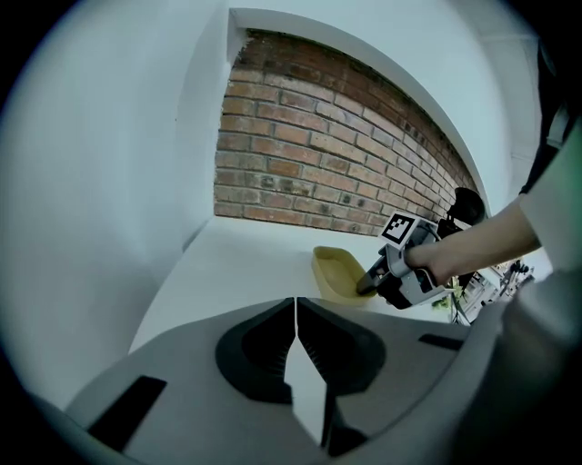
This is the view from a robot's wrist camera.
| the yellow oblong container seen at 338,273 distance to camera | 33 centimeters |
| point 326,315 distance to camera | 7 centimeters |
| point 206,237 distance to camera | 35 centimeters |
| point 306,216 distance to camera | 54 centimeters |
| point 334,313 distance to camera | 8 centimeters |
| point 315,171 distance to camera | 47 centimeters |
